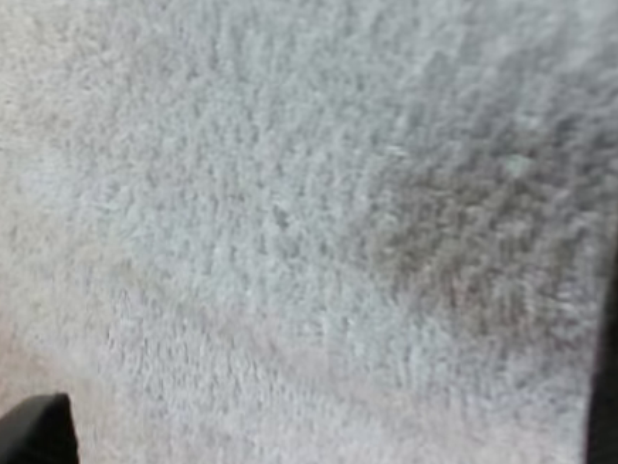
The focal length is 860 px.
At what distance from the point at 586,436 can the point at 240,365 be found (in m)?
0.092

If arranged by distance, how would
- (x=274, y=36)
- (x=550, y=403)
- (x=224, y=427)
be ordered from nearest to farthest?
(x=550, y=403) < (x=274, y=36) < (x=224, y=427)

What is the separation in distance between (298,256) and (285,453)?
0.052 meters

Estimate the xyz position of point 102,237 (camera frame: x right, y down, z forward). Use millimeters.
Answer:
(-60, 2, 251)

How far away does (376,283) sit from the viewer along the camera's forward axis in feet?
0.623

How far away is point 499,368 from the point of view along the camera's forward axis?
174 mm

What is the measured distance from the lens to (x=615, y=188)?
15.3 centimetres

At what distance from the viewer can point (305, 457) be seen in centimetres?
21.3

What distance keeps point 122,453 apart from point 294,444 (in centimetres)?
7.3

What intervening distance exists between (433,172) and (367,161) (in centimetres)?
1.6

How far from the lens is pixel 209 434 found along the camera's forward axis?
23.6 centimetres

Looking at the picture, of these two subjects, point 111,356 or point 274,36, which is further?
point 111,356

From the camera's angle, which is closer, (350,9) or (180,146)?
(350,9)

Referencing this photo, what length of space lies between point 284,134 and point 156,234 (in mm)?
56

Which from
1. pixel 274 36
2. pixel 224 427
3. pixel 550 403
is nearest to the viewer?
pixel 550 403

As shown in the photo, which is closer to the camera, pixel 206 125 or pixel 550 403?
pixel 550 403

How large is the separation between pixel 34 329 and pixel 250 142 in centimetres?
12.0

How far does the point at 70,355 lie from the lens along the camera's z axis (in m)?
0.273

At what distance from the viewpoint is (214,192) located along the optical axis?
0.218m

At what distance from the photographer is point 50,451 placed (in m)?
0.097

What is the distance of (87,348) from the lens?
0.874 feet

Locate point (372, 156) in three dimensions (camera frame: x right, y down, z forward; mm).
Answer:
(13, -16, 185)

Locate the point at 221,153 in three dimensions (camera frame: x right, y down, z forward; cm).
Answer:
(-2.2, -1.9, 21.5)
